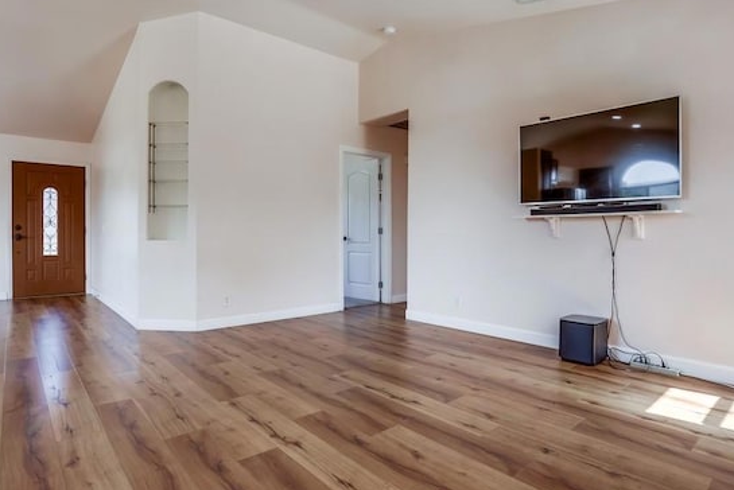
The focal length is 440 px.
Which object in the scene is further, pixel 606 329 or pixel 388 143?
pixel 388 143

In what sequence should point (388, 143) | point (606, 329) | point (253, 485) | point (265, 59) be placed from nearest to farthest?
1. point (253, 485)
2. point (606, 329)
3. point (265, 59)
4. point (388, 143)

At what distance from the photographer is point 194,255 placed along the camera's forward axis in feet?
15.8

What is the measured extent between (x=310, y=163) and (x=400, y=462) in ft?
13.9

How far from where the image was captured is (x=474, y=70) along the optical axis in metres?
4.63

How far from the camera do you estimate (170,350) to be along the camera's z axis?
4.05 metres

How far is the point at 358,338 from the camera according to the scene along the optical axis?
177 inches

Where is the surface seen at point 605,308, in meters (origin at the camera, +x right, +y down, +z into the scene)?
(2.02, 0.54, 3.69)

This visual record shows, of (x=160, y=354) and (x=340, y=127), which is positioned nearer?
(x=160, y=354)

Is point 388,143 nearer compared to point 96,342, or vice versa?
point 96,342

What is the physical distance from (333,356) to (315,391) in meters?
0.85

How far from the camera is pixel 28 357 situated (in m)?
3.96

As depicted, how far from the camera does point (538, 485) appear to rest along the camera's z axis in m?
1.87

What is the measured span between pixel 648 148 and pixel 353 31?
136 inches

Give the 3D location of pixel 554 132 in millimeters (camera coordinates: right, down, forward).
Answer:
(1659, -995, 3865)

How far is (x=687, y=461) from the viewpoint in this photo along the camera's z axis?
205 cm

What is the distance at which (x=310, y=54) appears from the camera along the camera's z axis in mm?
5615

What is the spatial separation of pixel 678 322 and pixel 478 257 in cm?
185

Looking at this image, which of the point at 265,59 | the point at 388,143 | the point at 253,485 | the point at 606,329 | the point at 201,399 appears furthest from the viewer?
the point at 388,143

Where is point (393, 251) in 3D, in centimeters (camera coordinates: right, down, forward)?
(41, 9, 667)

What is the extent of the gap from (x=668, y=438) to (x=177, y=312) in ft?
14.6

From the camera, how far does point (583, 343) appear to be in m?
3.49

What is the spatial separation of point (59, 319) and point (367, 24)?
17.0ft
